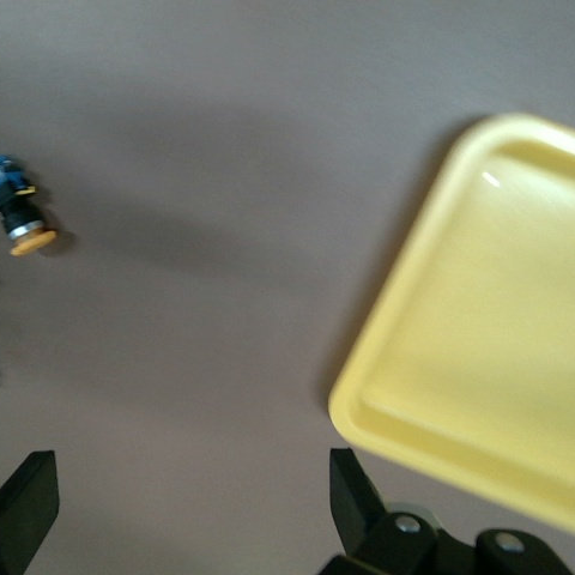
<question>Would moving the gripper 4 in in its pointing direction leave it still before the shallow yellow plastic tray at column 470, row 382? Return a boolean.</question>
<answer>true</answer>
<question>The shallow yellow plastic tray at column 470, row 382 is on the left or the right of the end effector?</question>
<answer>My answer: right.</answer>
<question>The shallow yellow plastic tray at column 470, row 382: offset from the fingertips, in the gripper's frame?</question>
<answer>The gripper should go 8.2 in to the right, 1.5 in down and 7.9 in forward.</answer>
